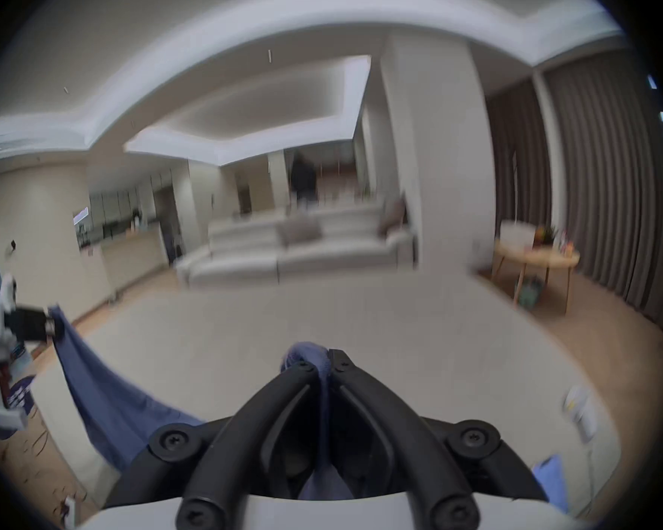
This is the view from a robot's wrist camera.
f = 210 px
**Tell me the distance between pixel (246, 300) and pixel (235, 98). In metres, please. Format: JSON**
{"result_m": 3.30}

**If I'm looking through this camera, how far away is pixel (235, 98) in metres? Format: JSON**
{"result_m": 2.41}

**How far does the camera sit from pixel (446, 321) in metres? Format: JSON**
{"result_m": 0.58}

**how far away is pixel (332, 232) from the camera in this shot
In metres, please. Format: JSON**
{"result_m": 2.43}

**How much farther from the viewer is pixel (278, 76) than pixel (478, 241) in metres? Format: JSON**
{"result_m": 0.40}

